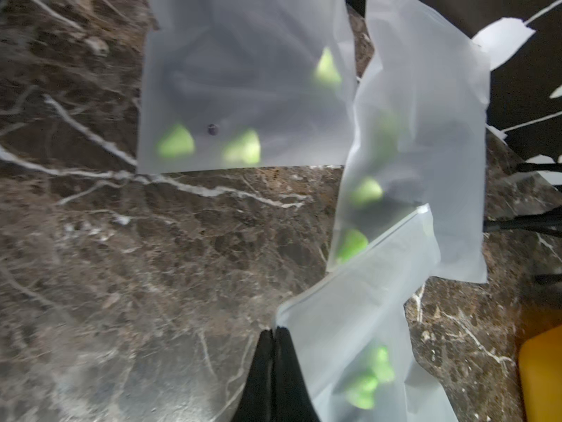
The image puts the point at x=11, y=110 at a depth of 15.4 centimeters.
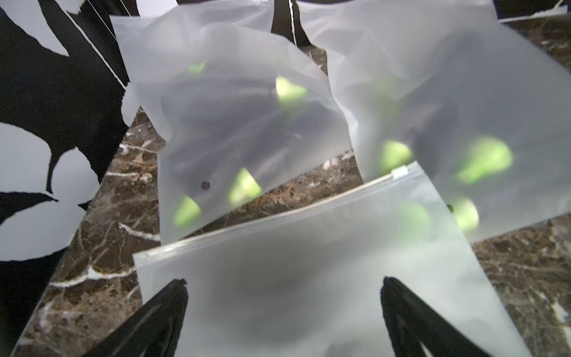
The image puts the point at x=73, y=293 at a depth of 18.5 centimeters.
